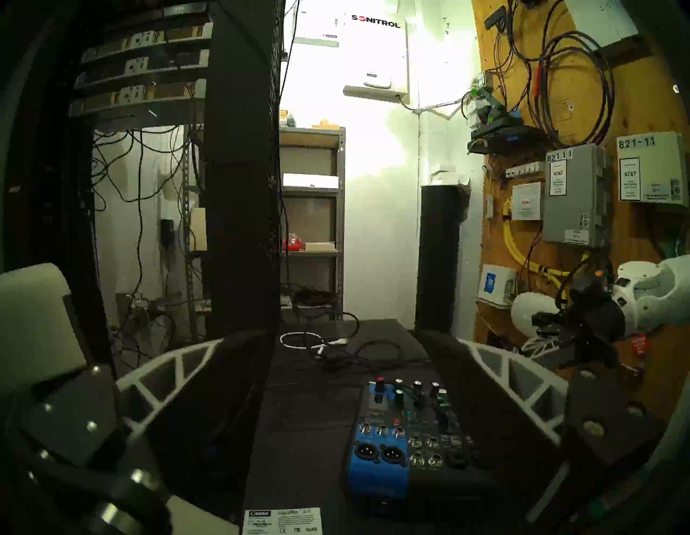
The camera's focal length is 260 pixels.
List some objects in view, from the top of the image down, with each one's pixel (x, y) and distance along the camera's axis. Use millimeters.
1. white box: [374, 44]; 1702 mm
2. metal shelving unit: [334, 140]; 1618 mm
3. white label card: [558, 179]; 897 mm
4. white box: [303, 180]; 1565 mm
5. white box: [526, 198]; 1157 mm
6. gray electrical box: [578, 208]; 823 mm
7. white label card: [580, 237]; 820 mm
8. white box: [329, 246]; 1628 mm
9. white box: [497, 287]; 1342 mm
10. blue black audio mixer: [408, 451]; 226 mm

